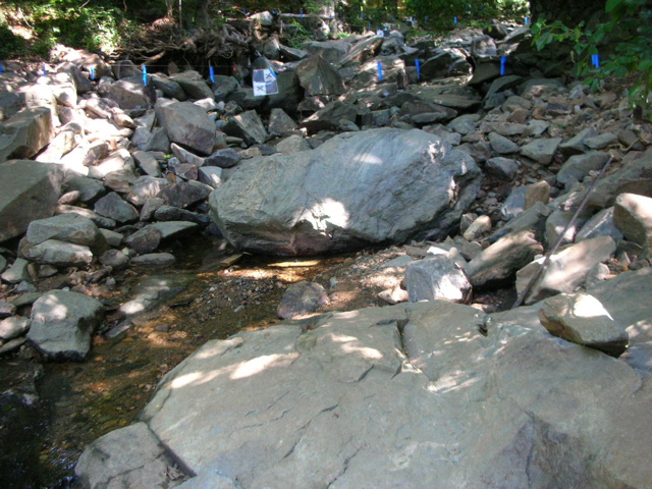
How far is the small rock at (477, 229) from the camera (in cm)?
400.0
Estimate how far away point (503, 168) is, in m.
4.785
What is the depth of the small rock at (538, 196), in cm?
430.0
